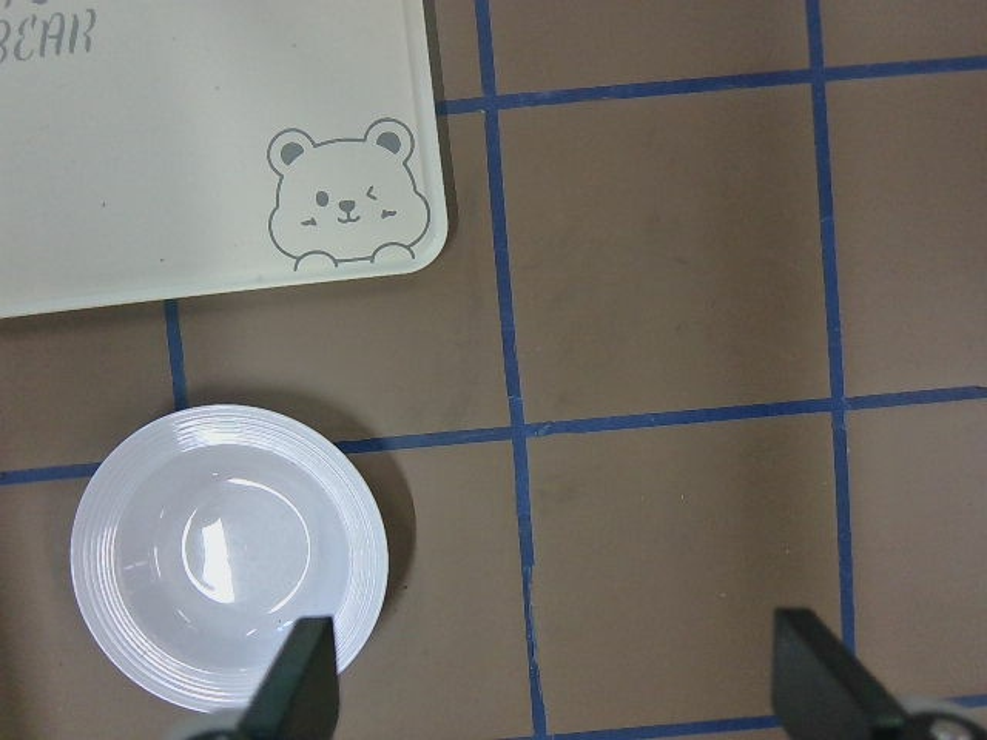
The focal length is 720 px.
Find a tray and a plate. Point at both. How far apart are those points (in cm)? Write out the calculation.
Tray: pixel (184, 154), depth ≈ 51.4 cm
Plate: pixel (229, 555), depth ≈ 53.1 cm
Gap across the image ≈ 29.3 cm
Depth gap = 53.1 - 51.4 = 1.7 cm
Distance = √(gap across the image² + depth gap²) = √(29.3² + 1.7²) = 29.3 cm
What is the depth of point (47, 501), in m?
0.535
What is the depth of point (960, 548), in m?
0.541
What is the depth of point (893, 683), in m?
0.549
